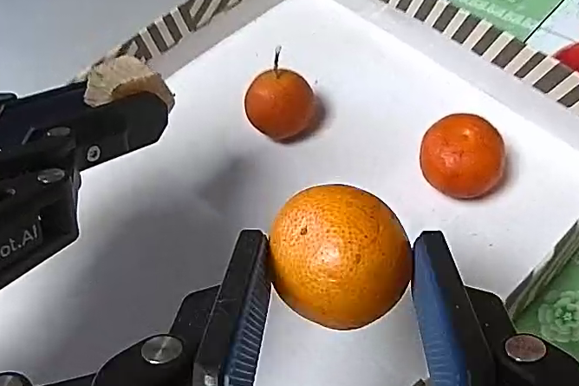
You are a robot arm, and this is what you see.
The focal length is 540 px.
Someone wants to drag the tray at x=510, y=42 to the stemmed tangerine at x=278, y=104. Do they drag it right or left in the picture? left
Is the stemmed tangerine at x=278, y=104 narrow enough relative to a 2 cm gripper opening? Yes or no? no
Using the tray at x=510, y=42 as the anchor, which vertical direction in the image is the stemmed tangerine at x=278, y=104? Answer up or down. down
